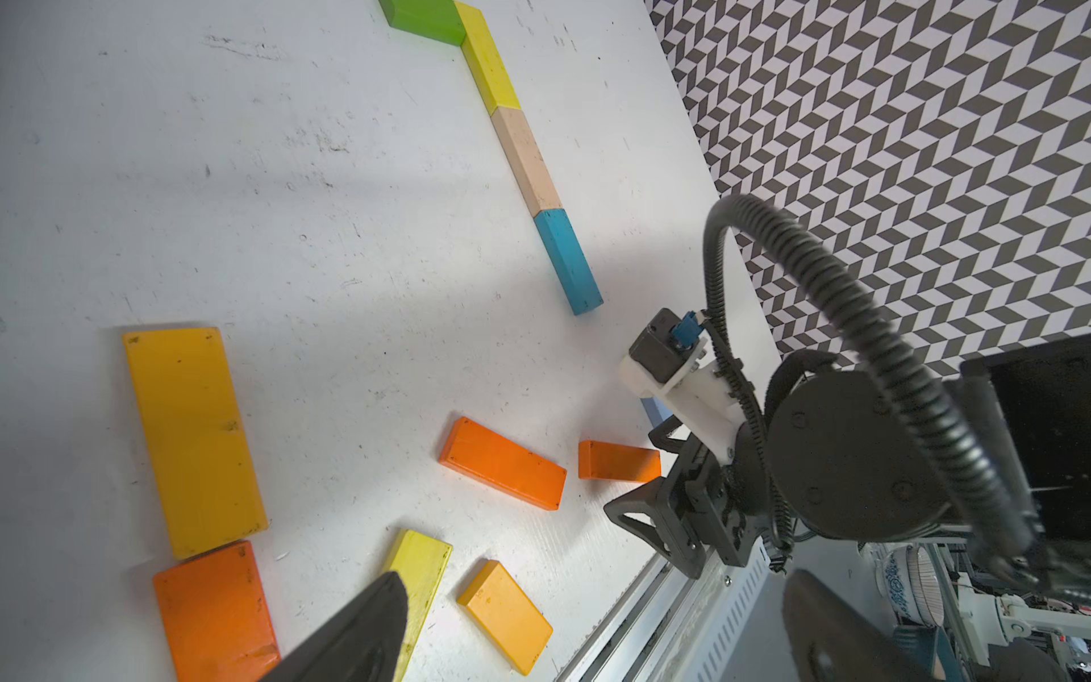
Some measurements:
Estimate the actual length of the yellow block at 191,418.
9.0 centimeters
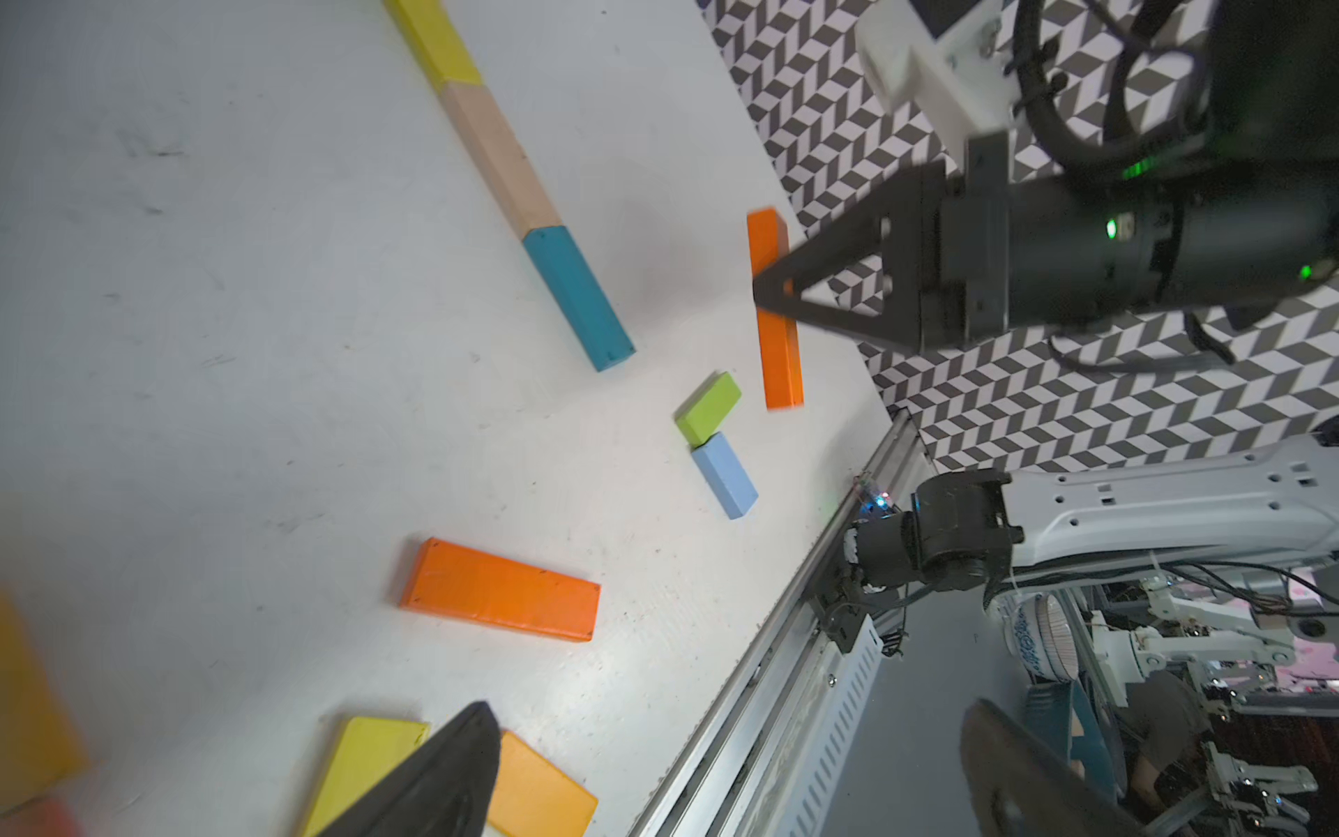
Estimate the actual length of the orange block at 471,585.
9.1 centimeters
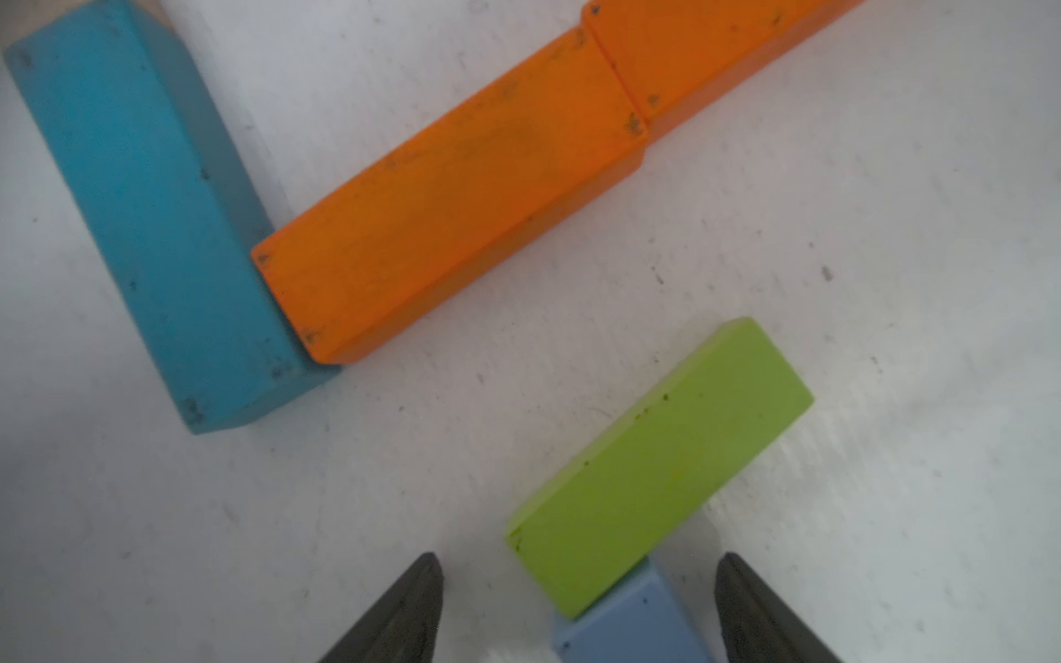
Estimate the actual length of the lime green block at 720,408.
7.2 centimeters
